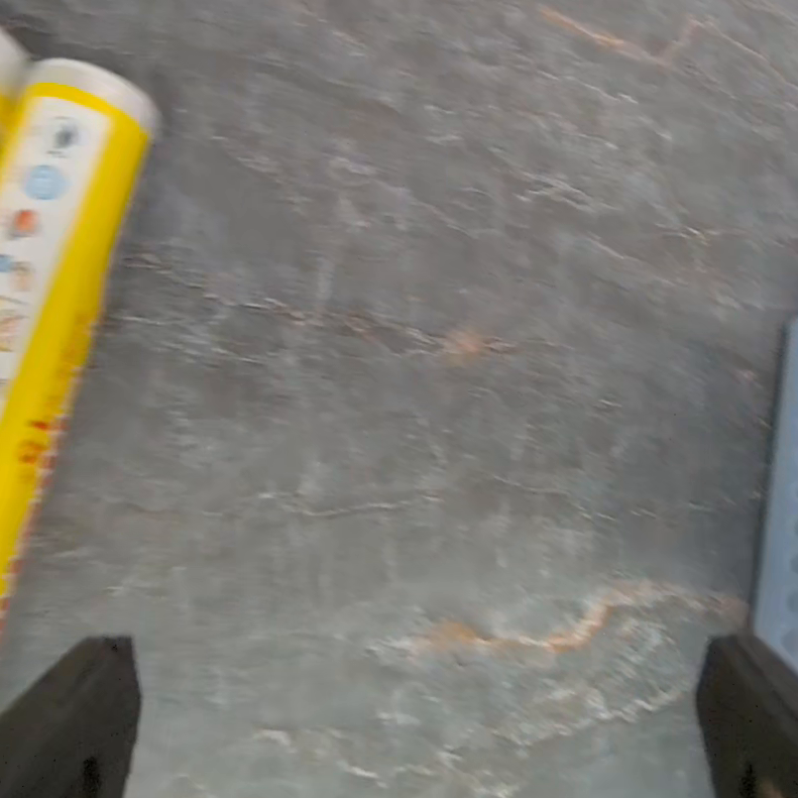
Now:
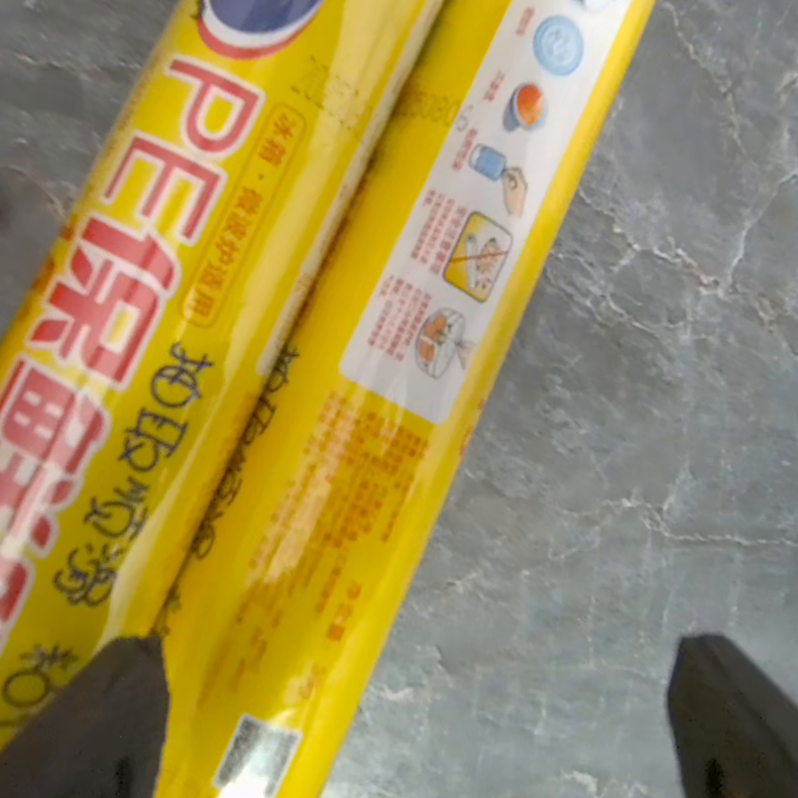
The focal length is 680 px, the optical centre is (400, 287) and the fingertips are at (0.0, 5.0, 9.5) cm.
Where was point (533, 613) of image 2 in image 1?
[194, 600]
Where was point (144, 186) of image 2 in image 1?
out of view
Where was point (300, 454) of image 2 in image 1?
out of view
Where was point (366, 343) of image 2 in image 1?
out of view
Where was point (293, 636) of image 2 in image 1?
out of view
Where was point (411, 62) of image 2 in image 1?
out of view
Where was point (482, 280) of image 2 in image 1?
[5, 337]
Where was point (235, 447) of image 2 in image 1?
out of view
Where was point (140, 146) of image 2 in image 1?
out of view
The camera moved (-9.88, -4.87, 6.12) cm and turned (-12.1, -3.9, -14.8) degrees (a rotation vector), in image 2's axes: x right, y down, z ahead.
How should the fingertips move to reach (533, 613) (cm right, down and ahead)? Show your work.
Same point in image 1: (194, 600)
Lens distortion: small
Corrected for the turn = (194, 600) rotated by (12.1, 3.9, 14.8) degrees = (205, 386)
Parallax in x = 205 − 533 = -328 px
Pixels from centre = 205 − 400 = -195 px
Depth = (focal length × move right − pixels from centre × move ahead) / parallax = (680 × (-9.88) − (-195) × 6.12) / (-328) = (-6718.4 − (-1193.4)) / (-328) = -5525 / (-328) = 16.8 cm
Right of the camera ≈ 3.3 cm
Down from the camera ≈ 7.6 cm
From the fingertips = (right, down, depth) − fingertips = (3.3, 7.6, 16.8) − (0.0, 5.0, 9.5) = (3.3, 2.6, 7.3) cm
Between the fingers? no
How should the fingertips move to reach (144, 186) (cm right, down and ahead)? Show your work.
Same point in image 1: out of view, so can't triangulate
Depth by eye ≈ 9.4 cm
Right of the camera = (x − centre x) × depth / focal length = (144 − 400) × 9.4 / 680 = -3.5 cm
Down from the camera = (y − centre y) × depth / focal length = (186 − 287) × 9.4 / 680 = -1.4 cm
From the fingertips = (right, down, depth) − fingertips = (-3.5, -1.4, 9.4) − (0.0, 5.0, 9.5) = (-3.5, -6.4, -0.1) cm
Between the fingers? no
